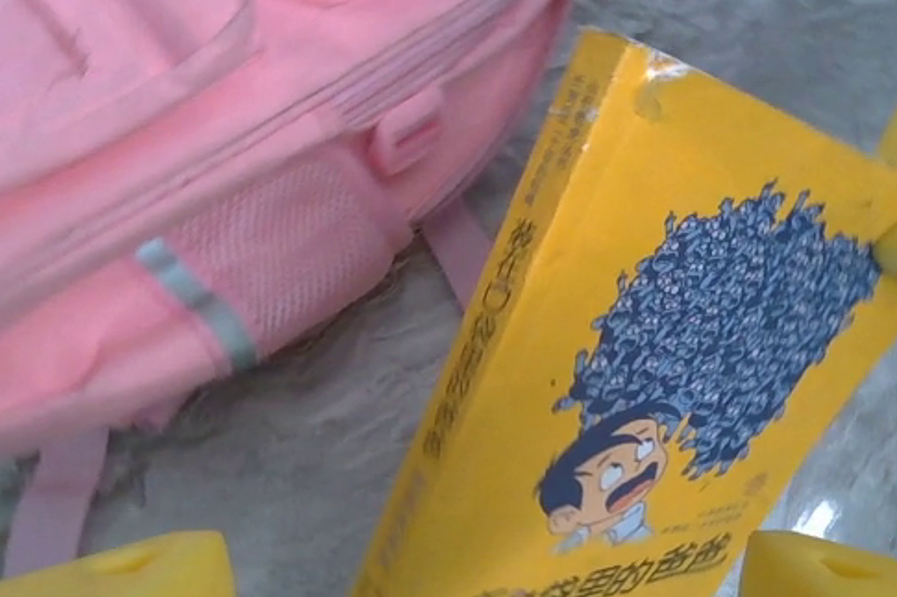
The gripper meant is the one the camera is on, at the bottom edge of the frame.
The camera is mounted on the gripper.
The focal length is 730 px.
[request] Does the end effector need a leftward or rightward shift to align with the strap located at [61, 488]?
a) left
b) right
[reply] a
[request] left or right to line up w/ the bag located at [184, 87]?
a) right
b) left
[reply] b
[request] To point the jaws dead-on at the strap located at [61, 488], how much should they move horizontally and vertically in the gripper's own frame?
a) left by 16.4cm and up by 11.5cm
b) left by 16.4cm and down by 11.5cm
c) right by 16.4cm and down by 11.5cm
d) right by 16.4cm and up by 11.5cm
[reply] b
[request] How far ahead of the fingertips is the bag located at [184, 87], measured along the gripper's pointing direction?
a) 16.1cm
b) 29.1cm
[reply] a
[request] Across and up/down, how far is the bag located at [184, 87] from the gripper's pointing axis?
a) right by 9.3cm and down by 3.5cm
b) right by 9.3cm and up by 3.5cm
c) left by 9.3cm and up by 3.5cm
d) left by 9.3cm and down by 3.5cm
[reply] c
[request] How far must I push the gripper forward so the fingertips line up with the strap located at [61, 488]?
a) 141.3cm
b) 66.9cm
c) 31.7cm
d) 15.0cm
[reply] d
